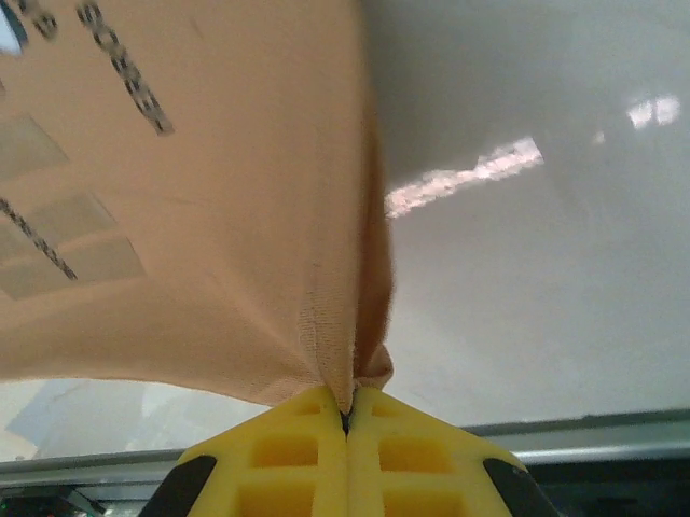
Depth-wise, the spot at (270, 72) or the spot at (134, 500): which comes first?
spot at (270, 72)
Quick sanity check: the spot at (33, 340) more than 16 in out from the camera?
No.
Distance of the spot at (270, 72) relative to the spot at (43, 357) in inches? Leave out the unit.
7.7
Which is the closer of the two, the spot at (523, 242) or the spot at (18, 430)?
spot at (523, 242)
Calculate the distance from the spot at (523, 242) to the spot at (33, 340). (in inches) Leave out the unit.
9.2
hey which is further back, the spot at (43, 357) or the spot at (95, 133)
spot at (43, 357)
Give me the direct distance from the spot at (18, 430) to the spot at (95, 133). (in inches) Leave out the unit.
12.5
